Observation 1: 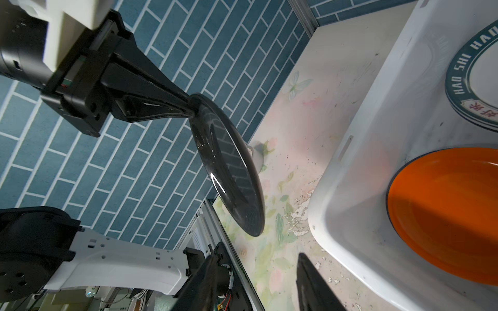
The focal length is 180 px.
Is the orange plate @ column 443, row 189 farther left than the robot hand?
no
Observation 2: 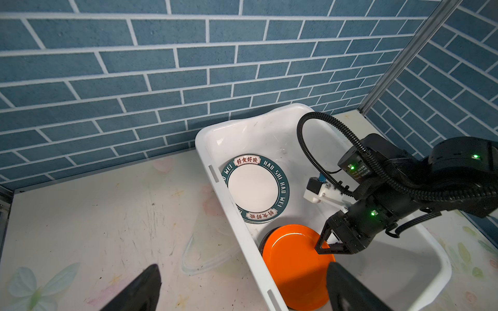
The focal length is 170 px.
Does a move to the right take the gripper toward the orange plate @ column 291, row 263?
yes
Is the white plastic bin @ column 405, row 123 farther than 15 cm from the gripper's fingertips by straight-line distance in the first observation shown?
yes
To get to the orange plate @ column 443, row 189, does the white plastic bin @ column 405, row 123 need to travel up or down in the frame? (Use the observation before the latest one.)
down
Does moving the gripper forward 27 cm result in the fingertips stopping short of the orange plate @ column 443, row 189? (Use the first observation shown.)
no
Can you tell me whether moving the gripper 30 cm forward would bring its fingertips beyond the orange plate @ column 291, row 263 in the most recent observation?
yes
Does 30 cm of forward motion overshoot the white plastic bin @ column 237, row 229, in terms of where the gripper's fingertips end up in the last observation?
yes
